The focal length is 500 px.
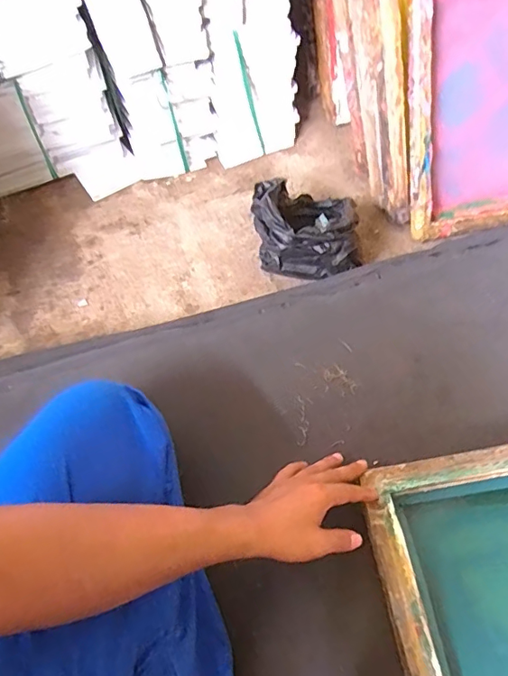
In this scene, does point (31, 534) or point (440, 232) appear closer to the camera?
point (31, 534)

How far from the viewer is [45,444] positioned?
20.27 inches

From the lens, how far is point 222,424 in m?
0.675

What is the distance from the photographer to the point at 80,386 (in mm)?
552

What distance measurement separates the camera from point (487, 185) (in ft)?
2.762

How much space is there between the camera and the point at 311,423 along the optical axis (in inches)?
26.23

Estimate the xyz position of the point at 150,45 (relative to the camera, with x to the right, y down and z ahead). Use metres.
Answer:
(-0.177, -0.503, 0.881)

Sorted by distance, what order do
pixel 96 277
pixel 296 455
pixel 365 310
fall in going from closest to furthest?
pixel 296 455 < pixel 365 310 < pixel 96 277

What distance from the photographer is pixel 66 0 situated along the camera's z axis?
77.0cm

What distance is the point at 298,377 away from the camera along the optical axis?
69.4cm

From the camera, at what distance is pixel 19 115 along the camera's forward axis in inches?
34.77

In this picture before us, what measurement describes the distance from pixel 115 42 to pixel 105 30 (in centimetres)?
2.6

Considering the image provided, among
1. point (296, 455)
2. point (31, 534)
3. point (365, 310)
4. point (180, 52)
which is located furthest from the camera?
point (180, 52)

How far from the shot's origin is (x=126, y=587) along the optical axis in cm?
41.9

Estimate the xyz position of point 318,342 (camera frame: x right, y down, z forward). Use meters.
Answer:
(0.092, 0.006, 0.710)

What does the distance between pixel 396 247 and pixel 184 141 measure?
433 mm

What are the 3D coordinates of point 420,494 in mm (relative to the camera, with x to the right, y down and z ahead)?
(206, 194, 612)

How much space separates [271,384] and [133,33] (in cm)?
64.1

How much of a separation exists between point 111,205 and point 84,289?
192 millimetres

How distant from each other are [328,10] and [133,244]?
525 mm

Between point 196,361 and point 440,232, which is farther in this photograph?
point 440,232

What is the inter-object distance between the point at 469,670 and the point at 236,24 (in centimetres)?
92.4
